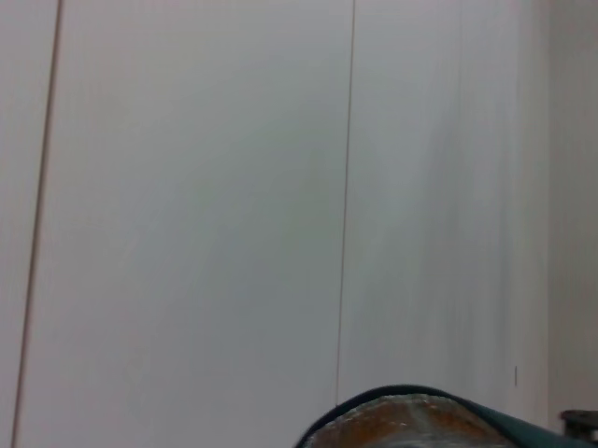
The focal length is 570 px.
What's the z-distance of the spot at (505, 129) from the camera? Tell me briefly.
The camera sees the spot at (505, 129) at a depth of 1.219 metres.

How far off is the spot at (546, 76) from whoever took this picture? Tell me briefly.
Along the camera's viewing axis, the spot at (546, 76) is 1.574 metres out.

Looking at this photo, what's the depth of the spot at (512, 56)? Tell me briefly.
The distance from the camera to the spot at (512, 56) is 1.286 metres.

